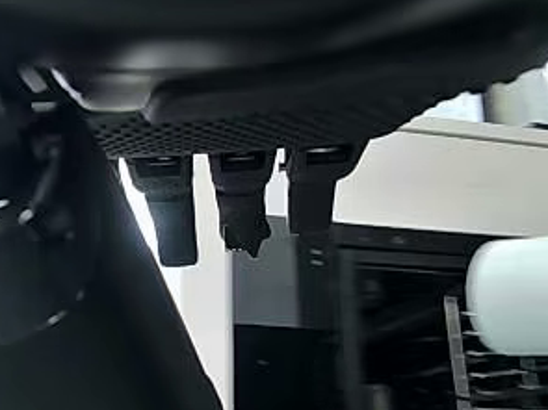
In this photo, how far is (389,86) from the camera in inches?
2.32

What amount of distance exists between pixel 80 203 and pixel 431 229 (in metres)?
0.438

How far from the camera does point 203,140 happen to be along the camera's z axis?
92 millimetres

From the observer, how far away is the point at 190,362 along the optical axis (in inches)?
2.76

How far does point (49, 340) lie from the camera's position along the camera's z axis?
0.054 meters

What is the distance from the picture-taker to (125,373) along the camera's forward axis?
0.195 feet

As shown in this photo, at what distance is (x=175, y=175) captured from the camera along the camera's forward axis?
0.133 m

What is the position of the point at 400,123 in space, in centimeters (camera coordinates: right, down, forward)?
(1.7, -1.1, 8.6)

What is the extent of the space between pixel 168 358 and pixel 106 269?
0.014 m

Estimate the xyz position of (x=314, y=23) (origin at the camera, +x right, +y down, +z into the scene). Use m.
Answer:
(0.003, -0.015, 0.052)

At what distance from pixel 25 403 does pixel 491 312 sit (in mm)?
326

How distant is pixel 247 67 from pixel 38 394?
4.0cm

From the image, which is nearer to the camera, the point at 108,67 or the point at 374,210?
the point at 108,67

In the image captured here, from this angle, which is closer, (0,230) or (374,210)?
(0,230)

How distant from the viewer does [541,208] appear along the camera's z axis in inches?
20.30

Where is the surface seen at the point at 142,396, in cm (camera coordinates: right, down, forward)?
(-1.5, 2.2, 6.1)

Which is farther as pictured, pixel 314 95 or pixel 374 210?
pixel 374 210

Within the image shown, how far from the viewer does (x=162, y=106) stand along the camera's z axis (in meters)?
0.059

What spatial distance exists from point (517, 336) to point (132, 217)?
0.318m

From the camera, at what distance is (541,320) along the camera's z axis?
0.325 meters
